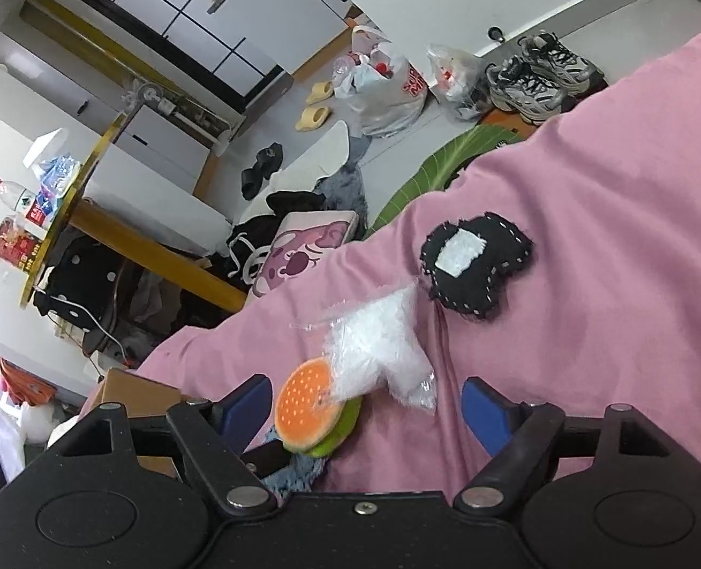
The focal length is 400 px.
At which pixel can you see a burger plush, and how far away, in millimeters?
(308, 412), 208 millimeters

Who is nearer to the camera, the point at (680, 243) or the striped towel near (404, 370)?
not visible

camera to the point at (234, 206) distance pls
about 1915 millimeters

